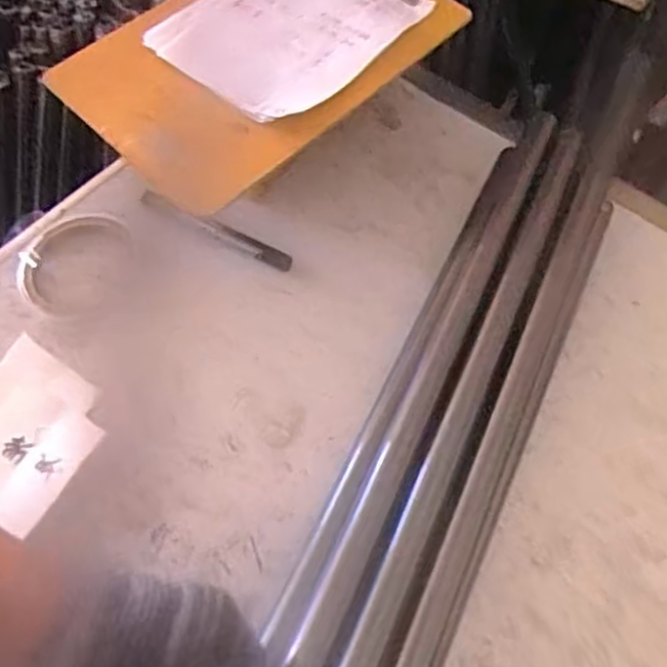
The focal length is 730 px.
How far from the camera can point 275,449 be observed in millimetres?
521

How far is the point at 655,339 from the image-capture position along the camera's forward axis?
0.56m

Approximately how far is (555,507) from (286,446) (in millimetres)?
184

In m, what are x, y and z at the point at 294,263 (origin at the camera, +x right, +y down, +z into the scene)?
(-0.032, -0.059, 0.592)

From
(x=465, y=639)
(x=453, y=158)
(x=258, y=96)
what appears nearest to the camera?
(x=465, y=639)

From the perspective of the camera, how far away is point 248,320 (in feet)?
1.87

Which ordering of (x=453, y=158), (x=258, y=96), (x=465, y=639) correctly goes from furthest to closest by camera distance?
(x=453, y=158) → (x=258, y=96) → (x=465, y=639)

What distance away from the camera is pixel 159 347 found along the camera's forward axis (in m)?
0.56

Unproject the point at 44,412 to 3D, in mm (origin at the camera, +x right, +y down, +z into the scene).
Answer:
(-203, 53, 523)

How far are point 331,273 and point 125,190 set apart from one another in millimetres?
188

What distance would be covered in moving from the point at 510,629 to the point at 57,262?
1.346ft

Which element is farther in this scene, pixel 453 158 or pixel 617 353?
pixel 453 158

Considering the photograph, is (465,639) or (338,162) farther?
(338,162)

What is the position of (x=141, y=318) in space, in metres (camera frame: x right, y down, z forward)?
(-0.149, -0.013, 0.564)

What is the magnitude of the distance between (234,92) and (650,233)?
357mm

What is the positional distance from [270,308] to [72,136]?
0.37 metres

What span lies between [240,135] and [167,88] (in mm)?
75

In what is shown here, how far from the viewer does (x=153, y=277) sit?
22.85 inches

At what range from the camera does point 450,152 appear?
62.5 centimetres

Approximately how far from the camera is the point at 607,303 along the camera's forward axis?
0.57 m

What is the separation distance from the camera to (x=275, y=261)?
0.59 m

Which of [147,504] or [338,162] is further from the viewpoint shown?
[338,162]

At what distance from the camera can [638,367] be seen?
0.55 m
